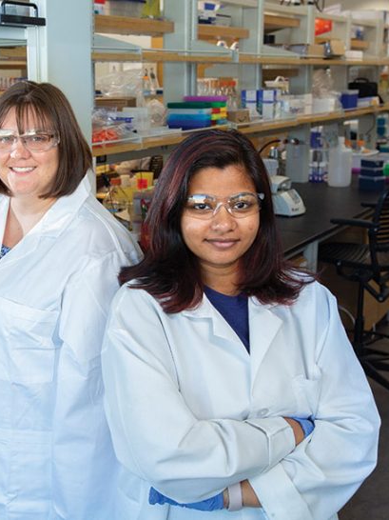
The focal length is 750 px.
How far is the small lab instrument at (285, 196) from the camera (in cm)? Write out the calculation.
Edge pixels: (285, 176), (285, 217)
Real size: about 21.0 cm
Size in pixels = 217 - 176 = 41 px
Distance from the camera = focal length * real size / size in pixels = 750 * 21.0 / 41 = 384.1 cm
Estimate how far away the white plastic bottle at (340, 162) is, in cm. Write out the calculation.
Edge pixels: (341, 136), (339, 187)
Real size: about 33.1 cm
Size in pixels = sqrt((341 - 339)^2 + (187 - 136)^2) = 51 px
Distance from the camera = focal length * real size / size in pixels = 750 * 33.1 / 51 = 486.8 cm
